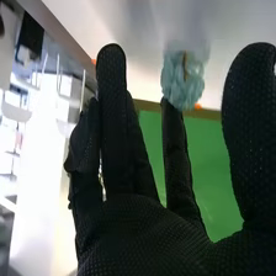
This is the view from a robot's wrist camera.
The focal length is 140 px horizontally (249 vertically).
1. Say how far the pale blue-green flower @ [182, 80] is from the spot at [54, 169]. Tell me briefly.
Around 2.73 metres, point to point.
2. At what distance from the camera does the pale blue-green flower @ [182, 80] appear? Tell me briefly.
Close to 0.14 metres.
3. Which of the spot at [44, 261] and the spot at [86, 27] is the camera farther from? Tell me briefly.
The spot at [44, 261] is further.
